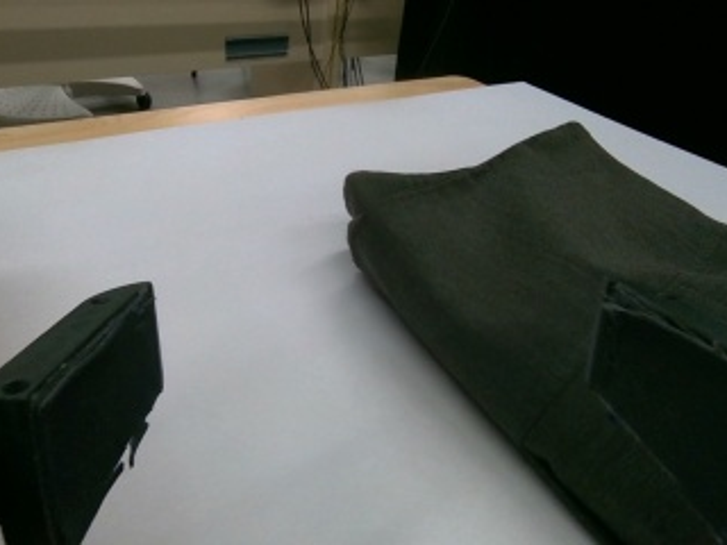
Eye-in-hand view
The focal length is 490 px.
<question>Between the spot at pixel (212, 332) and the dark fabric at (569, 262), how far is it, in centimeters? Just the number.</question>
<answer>17.8</answer>
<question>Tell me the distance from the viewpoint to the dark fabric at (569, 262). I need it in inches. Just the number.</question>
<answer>9.7</answer>
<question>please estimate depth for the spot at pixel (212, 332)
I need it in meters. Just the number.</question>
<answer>0.241</answer>
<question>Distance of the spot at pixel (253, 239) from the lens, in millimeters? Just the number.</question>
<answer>308</answer>
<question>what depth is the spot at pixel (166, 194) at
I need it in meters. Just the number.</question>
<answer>0.334</answer>
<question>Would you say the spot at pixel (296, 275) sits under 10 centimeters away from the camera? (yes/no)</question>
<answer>No</answer>
